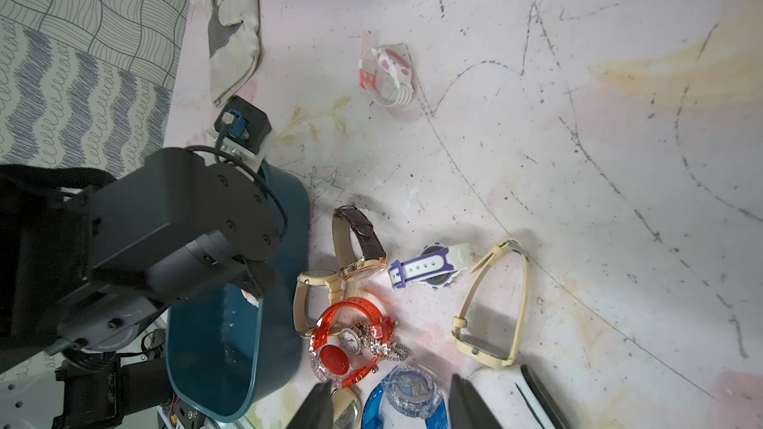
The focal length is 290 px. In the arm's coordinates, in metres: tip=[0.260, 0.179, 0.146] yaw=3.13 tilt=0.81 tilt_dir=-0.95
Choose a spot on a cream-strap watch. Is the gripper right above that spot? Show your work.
Cream-strap watch: at (487, 353)
Going straight down, the gripper lands at: (476, 345)
Error right in the image ≈ 0.007 m
Error up in the image ≈ -0.004 m
Image right, in the arm's axes = (cos(yaw), sin(yaw)) = (cos(3.13), sin(3.13)) = (-1.000, 0.012)
Image up, in the arm's axes = (-sin(yaw), cos(yaw)) = (-0.012, -1.000)
Move = error right × image right + error up × image up = 0.007 × (-1.000, 0.012) + (-0.004) × (-0.012, -1.000) = (-0.007, 0.004) m
New position = tip + move = (0.260, 0.179) + (-0.007, 0.004) = (0.253, 0.183) m
Distance to move = √((-0.007)² + 0.004²) = 0.008 m
Lined up (within 0.02 m)? 0.008 < 0.02, so yes
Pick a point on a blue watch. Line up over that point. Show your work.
Blue watch: at (413, 393)
Going straight down, the gripper lands at: (476, 345)
Error right in the image ≈ -0.048 m
Error up in the image ≈ -0.037 m
Image right, in the arm's axes = (cos(yaw), sin(yaw)) = (cos(3.13), sin(3.13)) = (-1.000, 0.012)
Image up, in the arm's axes = (-sin(yaw), cos(yaw)) = (-0.012, -1.000)
Move = error right × image right + error up × image up = -0.048 × (-1.000, 0.012) + (-0.037) × (-0.012, -1.000) = (0.048, 0.036) m
New position = tip + move = (0.260, 0.179) + (0.048, 0.036) = (0.308, 0.215) m
Distance to move = √(0.048² + 0.036²) = 0.060 m
Lined up before moving (within 0.02 m)? 0.060 ≥ 0.02, so no
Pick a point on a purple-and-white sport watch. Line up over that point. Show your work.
Purple-and-white sport watch: at (441, 261)
Going straight down, the gripper lands at: (476, 345)
Error right in the image ≈ -0.021 m
Error up in the image ≈ 0.050 m
Image right, in the arm's axes = (cos(yaw), sin(yaw)) = (cos(3.13), sin(3.13)) = (-1.000, 0.012)
Image up, in the arm's axes = (-sin(yaw), cos(yaw)) = (-0.012, -1.000)
Move = error right × image right + error up × image up = -0.021 × (-1.000, 0.012) + 0.050 × (-0.012, -1.000) = (0.020, -0.050) m
New position = tip + move = (0.260, 0.179) + (0.020, -0.050) = (0.280, 0.129) m
Distance to move = √(0.020² + (-0.050)²) = 0.054 m
Lined up before moving (within 0.02 m)? 0.054 ≥ 0.02, so no
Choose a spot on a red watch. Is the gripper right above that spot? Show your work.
Red watch: at (327, 357)
Going straight down, the gripper lands at: (476, 345)
Error right in the image ≈ -0.133 m
Error up in the image ≈ -0.025 m
Image right, in the arm's axes = (cos(yaw), sin(yaw)) = (cos(3.13), sin(3.13)) = (-1.000, 0.012)
Image up, in the arm's axes = (-sin(yaw), cos(yaw)) = (-0.012, -1.000)
Move = error right × image right + error up × image up = -0.133 × (-1.000, 0.012) + (-0.025) × (-0.012, -1.000) = (0.133, 0.023) m
New position = tip + move = (0.260, 0.179) + (0.133, 0.023) = (0.393, 0.202) m
Distance to move = √(0.133² + 0.023²) = 0.135 m
Lined up (within 0.02 m)? 0.135 ≥ 0.02, so no
